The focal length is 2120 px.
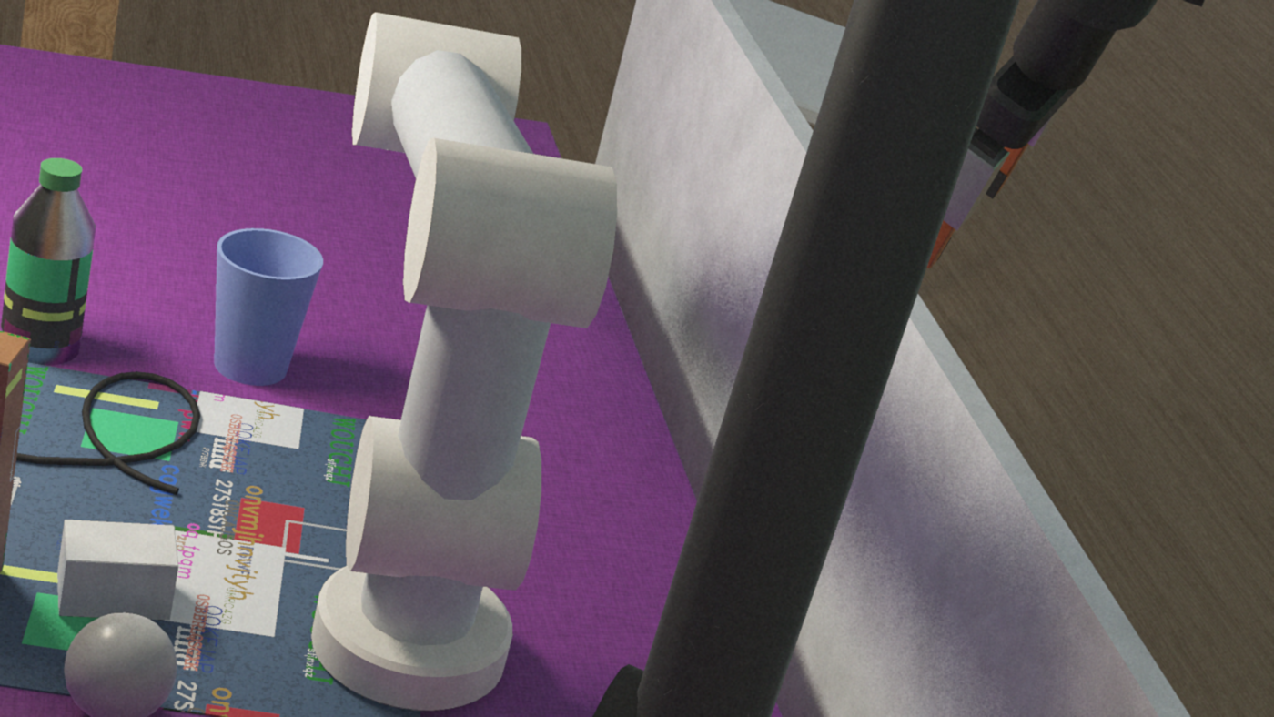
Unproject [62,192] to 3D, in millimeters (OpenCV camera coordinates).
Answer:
(-428, -124, 1581)

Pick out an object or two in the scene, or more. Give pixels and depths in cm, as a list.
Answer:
- bottle (50, 266): 159.0 cm

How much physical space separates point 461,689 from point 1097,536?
198.5 centimetres

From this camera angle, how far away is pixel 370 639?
137.1 centimetres

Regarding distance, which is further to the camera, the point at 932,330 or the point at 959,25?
the point at 932,330

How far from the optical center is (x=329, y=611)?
1385mm

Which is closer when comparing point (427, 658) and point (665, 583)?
point (427, 658)

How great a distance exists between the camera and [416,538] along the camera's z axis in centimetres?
132.2

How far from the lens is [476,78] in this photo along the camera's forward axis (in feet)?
4.86

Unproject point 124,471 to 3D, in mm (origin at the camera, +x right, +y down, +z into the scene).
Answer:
(-369, 81, 1527)

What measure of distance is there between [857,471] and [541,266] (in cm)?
41.6

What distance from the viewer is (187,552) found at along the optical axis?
146.4 cm

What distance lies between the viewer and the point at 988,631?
1.33 metres

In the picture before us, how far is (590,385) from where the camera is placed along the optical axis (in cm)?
181.1

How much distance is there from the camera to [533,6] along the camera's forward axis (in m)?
4.65

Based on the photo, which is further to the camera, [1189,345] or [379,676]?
[1189,345]

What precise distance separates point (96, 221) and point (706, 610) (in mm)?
993

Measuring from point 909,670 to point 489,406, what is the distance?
360 millimetres
